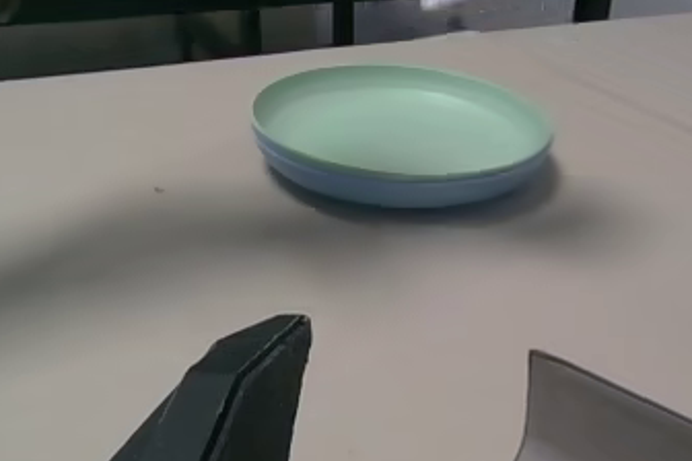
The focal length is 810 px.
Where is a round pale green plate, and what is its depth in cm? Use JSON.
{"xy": [408, 120], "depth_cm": 55.9}
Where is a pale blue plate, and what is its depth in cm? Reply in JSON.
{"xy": [408, 188], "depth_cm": 43.4}
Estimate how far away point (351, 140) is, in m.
0.51
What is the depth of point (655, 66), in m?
0.77
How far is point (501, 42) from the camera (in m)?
0.81
